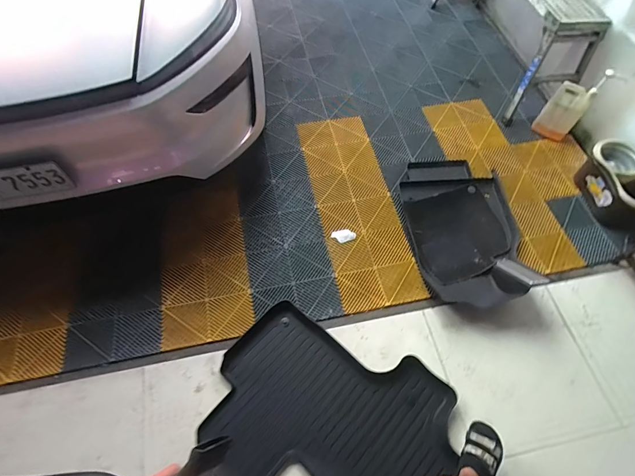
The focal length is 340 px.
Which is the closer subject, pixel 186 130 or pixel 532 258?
pixel 186 130

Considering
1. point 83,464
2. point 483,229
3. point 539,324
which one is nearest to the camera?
point 83,464

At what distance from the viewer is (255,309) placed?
1485mm

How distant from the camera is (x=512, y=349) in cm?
142.5

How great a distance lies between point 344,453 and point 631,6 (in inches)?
92.23

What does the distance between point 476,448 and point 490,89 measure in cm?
210.7

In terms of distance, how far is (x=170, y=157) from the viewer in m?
1.379

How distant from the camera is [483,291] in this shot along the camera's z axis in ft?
4.952

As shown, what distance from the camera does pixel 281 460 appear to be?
1205 mm

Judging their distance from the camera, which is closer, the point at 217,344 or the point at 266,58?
the point at 217,344

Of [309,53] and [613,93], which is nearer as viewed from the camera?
[613,93]

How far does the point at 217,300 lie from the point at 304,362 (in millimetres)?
473

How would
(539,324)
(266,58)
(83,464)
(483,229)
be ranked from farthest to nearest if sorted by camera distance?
(266,58) > (483,229) > (539,324) > (83,464)

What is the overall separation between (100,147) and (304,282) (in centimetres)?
93.9

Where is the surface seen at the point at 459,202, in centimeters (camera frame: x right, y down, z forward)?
(70.6, -17.1, 173.8)

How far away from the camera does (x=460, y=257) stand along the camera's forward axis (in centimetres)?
159.7

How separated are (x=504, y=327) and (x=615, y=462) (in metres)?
0.575

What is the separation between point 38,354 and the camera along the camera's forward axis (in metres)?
1.339

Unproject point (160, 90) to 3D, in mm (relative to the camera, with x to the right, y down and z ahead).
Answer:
(-518, -484, 1151)

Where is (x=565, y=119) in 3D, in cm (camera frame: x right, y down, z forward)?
(131.4, -62.6, 188.9)

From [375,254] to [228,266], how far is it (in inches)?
27.17

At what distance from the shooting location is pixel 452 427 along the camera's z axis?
1251 millimetres

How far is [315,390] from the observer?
134.1 cm
